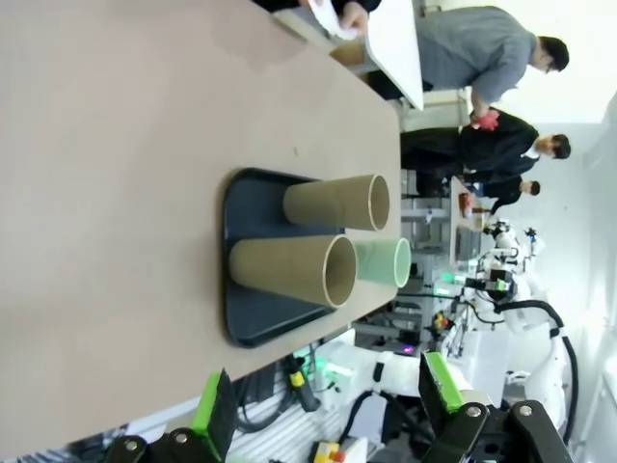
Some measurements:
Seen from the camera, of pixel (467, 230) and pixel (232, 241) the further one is pixel (467, 230).
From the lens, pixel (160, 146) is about 0.372 m away.
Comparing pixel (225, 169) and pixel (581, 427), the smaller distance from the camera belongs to pixel (225, 169).
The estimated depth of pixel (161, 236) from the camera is 0.380 m.
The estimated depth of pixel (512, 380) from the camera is 2.347 m.
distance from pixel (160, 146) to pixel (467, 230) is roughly 2.111 m
